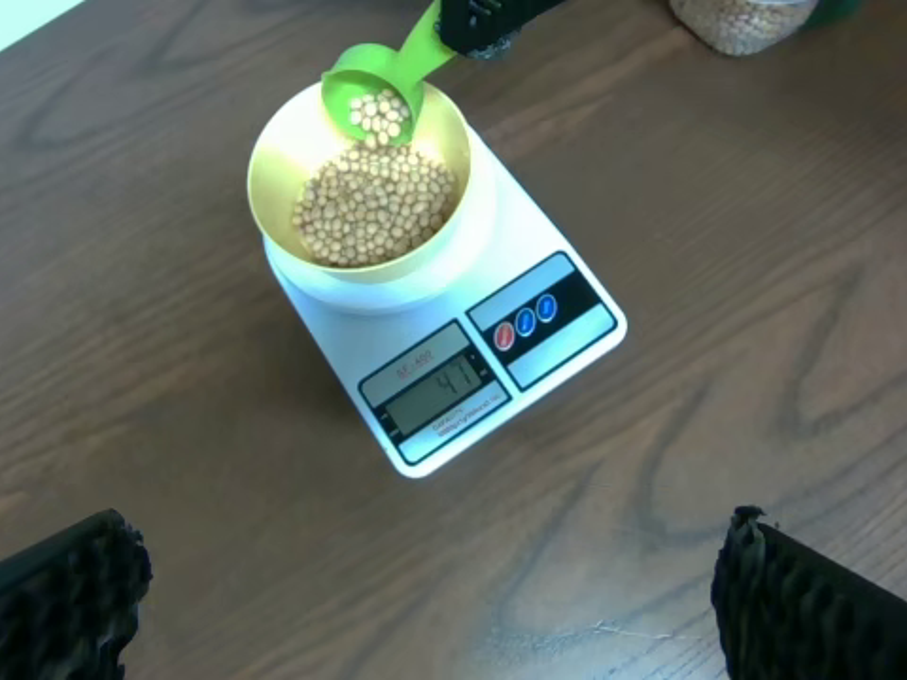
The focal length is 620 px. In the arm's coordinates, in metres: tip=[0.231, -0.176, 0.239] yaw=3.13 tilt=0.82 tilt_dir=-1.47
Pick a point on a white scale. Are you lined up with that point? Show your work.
White scale: pixel (450, 357)
Where the gripper would land if lowered straight down: (487, 566)
Error right in the image ≈ -0.017 m
Error up in the image ≈ 0.110 m
Image right, in the arm's axes = (cos(yaw), sin(yaw)) = (cos(3.13), sin(3.13)) = (-1.000, 0.012)
Image up, in the arm's axes = (-sin(yaw), cos(yaw)) = (-0.012, -1.000)
Move = error right × image right + error up × image up = -0.017 × (-1.000, 0.012) + 0.110 × (-0.012, -1.000) = (0.016, -0.110) m
Goal = tip + move = (0.231, -0.176) + (0.016, -0.110) = (0.247, -0.286) m
Length of the move = √(0.016² + (-0.110)²) = 0.111 m
Lined up (within 0.02 m)? 0.111 ≥ 0.02, so no
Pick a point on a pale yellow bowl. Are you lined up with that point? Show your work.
Pale yellow bowl: pixel (299, 142)
Where the gripper would land if lowered straight down: (487, 566)
Error right in the image ≈ -0.099 m
Error up in the image ≈ 0.225 m
Image right, in the arm's axes = (cos(yaw), sin(yaw)) = (cos(3.13), sin(3.13)) = (-1.000, 0.012)
Image up, in the arm's axes = (-sin(yaw), cos(yaw)) = (-0.012, -1.000)
Move = error right × image right + error up × image up = -0.099 × (-1.000, 0.012) + 0.225 × (-0.012, -1.000) = (0.096, -0.226) m
Goal = tip + move = (0.231, -0.176) + (0.096, -0.226) = (0.327, -0.402) m
Length of the move = √(0.096² + (-0.226)²) = 0.246 m
Lined up (within 0.02 m)? 0.246 ≥ 0.02, so no
